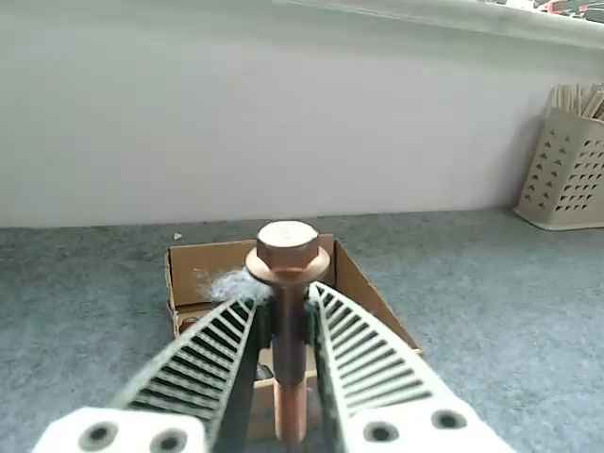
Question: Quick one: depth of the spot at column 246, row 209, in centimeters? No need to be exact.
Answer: 52 centimeters.

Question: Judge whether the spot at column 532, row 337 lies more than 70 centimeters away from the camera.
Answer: No.

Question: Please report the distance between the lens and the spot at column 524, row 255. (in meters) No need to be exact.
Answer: 0.53 meters.

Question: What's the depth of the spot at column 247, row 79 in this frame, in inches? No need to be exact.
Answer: 17 inches.

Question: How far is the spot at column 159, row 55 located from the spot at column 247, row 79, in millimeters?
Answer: 88 millimeters.

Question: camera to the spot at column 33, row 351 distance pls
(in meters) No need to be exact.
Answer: 0.31 meters.

